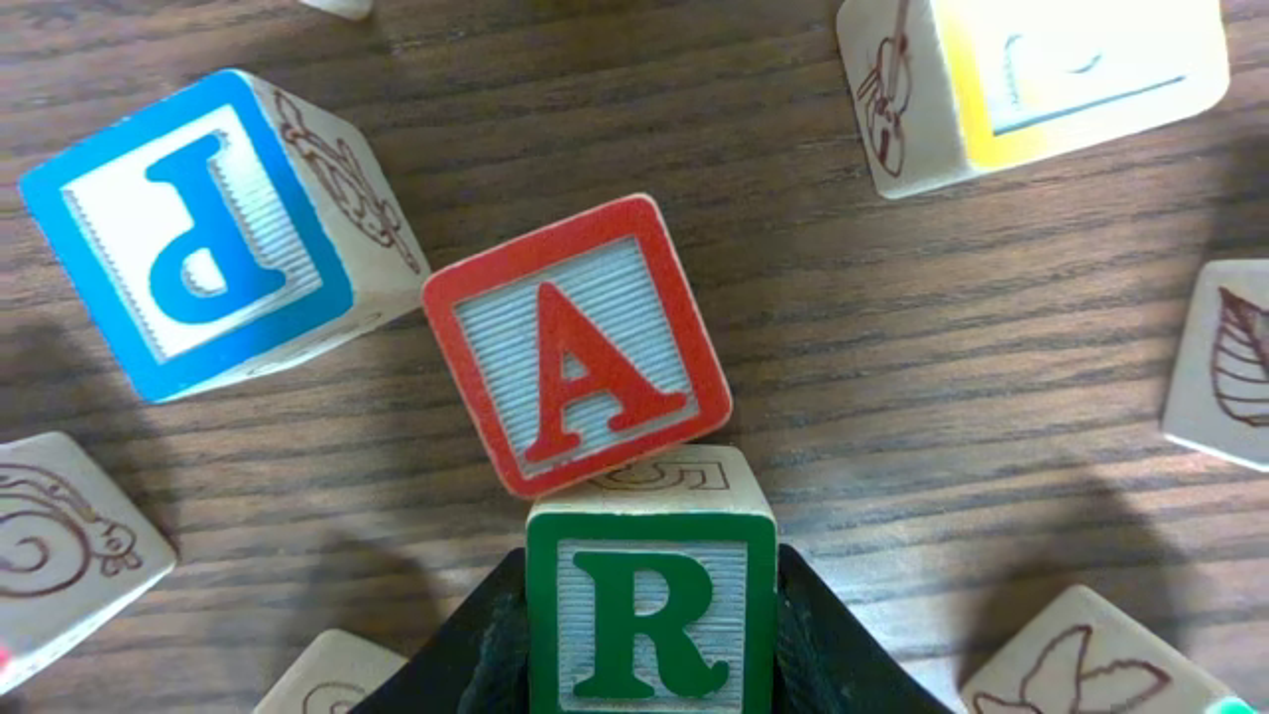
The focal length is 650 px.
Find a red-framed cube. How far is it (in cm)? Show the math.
Pixel: (562, 314)
Edges: (531, 232), (622, 465)
Apparent size = sqrt((622 - 531)^2 + (465 - 232)^2) = 250 px
Real size ≈ 2.9 cm
Distance = focal length * real size / apparent size = 650 * 2.9 / 250 = 7.5 cm
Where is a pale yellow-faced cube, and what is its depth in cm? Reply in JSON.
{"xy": [998, 82], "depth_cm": 7.1}
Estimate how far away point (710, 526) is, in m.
0.075
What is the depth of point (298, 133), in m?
0.077
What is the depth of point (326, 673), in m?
0.101
